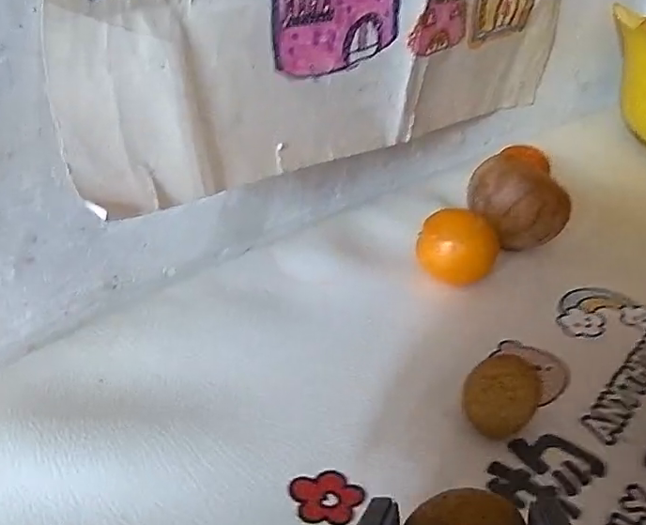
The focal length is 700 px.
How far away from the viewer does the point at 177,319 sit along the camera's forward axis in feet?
0.857

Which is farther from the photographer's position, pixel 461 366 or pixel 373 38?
pixel 373 38

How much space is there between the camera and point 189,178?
0.241 m

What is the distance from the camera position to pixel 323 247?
318mm

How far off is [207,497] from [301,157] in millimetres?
154

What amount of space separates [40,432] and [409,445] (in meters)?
0.119

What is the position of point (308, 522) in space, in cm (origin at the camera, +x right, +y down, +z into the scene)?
(-0.6, 7.3, 18.7)

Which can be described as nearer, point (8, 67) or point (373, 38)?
point (8, 67)

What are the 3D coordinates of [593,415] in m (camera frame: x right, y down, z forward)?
(0.099, 0.056, 0.237)

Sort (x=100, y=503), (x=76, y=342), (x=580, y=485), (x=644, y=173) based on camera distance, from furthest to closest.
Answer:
(x=644, y=173) → (x=76, y=342) → (x=580, y=485) → (x=100, y=503)

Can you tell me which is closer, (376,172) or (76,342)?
(76,342)

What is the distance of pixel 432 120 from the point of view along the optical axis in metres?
0.372

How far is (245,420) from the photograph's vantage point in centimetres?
22.0

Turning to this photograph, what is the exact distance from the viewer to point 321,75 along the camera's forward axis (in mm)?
295

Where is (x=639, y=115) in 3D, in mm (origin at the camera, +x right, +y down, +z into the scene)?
(240, -121, 494)

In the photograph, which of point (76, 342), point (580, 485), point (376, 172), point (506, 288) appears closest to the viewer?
point (580, 485)

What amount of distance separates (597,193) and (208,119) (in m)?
0.273

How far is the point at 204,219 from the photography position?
0.935 feet

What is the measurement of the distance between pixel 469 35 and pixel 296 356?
0.698 ft

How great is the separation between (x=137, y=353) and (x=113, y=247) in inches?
1.68

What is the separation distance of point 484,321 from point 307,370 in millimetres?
84

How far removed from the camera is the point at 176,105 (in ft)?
0.775

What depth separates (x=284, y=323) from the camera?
26.6 cm
